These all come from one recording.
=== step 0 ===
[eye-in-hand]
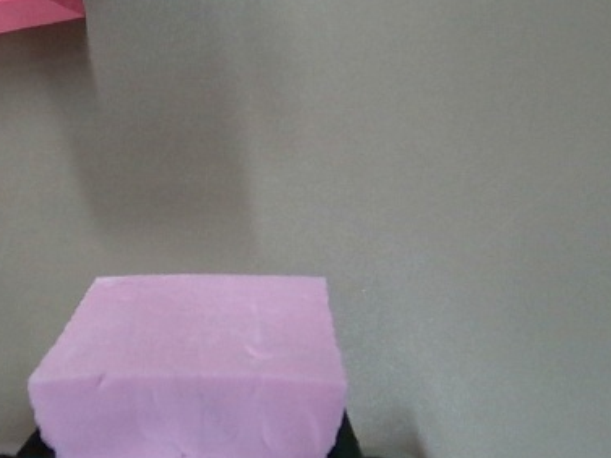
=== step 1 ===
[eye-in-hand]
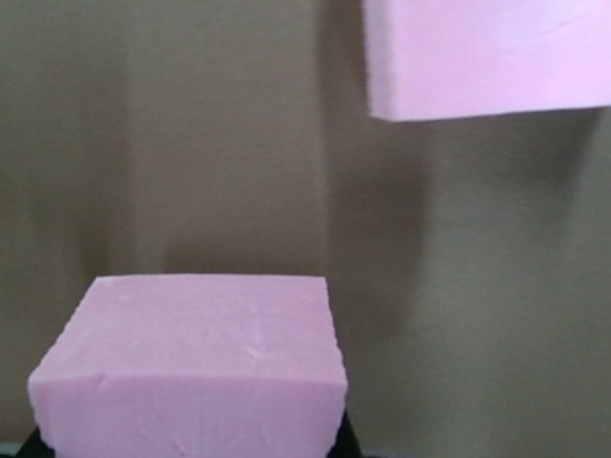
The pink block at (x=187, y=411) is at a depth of 119 mm.
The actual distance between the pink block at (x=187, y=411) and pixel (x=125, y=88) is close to 96 mm.
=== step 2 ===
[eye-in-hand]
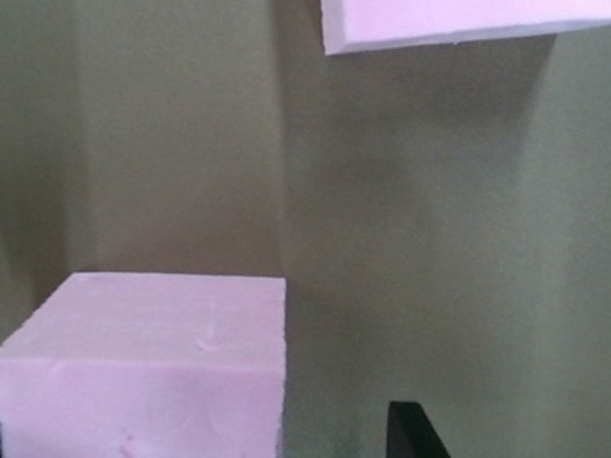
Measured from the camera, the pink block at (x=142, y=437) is 128 mm away.
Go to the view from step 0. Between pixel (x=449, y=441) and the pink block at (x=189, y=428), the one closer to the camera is the pink block at (x=189, y=428).
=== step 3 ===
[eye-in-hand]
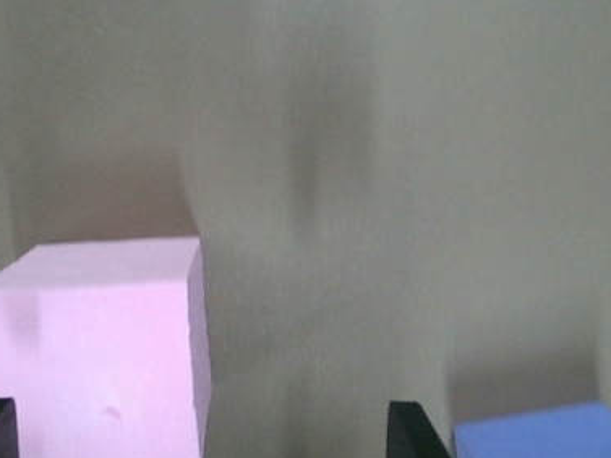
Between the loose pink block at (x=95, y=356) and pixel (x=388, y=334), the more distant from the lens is pixel (x=388, y=334).
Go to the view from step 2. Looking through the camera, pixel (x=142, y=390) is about 126 mm away.
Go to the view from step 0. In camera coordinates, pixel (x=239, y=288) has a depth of 159 mm.
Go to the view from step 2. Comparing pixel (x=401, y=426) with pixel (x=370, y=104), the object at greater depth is pixel (x=370, y=104).
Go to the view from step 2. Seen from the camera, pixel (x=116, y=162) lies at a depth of 172 mm.
